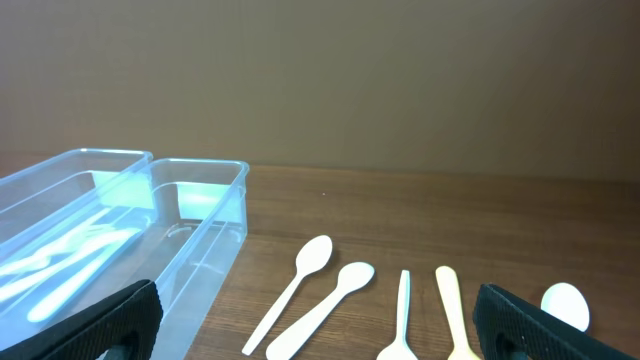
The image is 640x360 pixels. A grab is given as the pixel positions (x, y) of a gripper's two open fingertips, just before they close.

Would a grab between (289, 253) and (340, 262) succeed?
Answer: Yes

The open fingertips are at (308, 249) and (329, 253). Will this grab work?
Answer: No

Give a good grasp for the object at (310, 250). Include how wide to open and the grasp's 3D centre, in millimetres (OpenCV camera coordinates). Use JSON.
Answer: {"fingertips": [[291, 254], [338, 262]], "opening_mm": 58, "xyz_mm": [-3, 95, 389]}

